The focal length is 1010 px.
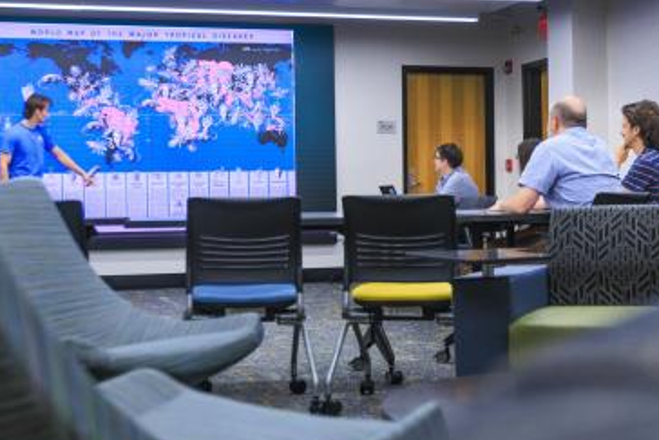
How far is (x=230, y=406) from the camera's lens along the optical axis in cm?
133

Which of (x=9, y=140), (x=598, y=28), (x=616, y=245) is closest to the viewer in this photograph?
(x=616, y=245)

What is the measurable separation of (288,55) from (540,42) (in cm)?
227

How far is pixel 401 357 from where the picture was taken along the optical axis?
4.88 metres

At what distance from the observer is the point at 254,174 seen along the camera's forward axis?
351 inches

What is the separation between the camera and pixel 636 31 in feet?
26.2

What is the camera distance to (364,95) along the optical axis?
9.27 metres

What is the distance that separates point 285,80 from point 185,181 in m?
1.28

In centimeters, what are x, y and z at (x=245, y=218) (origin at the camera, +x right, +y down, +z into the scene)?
(-34, -1, 403)

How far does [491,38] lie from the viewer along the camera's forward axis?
981 cm

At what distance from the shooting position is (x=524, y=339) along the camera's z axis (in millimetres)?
3280

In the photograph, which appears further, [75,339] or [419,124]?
[419,124]

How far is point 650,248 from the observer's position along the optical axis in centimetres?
356

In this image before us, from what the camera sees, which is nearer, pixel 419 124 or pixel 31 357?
pixel 31 357

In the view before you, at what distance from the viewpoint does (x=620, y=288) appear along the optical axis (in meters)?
3.64

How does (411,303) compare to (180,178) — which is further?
(180,178)

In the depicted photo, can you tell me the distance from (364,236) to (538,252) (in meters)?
0.78

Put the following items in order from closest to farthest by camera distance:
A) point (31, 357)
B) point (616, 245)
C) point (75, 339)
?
point (31, 357) → point (75, 339) → point (616, 245)

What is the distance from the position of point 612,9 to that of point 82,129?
4.50m

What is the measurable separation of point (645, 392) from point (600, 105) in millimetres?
8387

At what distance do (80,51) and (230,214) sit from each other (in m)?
4.95

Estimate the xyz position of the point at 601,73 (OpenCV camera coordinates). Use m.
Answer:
(2.22, -1.20, 8.29)

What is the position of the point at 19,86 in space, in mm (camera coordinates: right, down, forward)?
(-2573, -1110, 8281)
